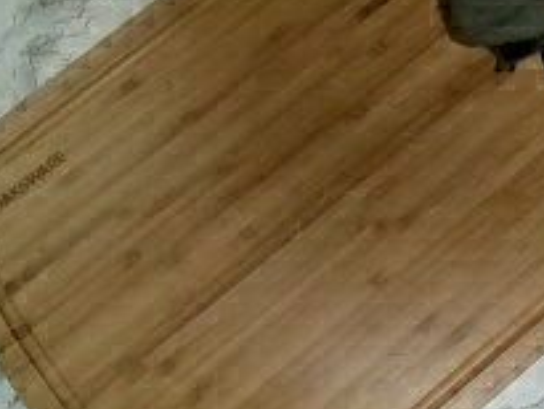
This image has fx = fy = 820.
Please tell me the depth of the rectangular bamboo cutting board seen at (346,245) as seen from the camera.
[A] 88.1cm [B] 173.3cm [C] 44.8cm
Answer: C
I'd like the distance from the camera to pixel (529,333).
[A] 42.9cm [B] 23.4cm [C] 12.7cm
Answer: A
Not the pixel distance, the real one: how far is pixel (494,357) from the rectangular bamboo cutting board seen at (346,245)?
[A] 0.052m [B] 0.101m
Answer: B
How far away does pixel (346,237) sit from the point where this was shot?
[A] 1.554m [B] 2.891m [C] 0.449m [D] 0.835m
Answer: C
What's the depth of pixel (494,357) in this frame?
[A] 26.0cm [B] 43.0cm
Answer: B
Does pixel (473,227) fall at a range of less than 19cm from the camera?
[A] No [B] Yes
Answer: A
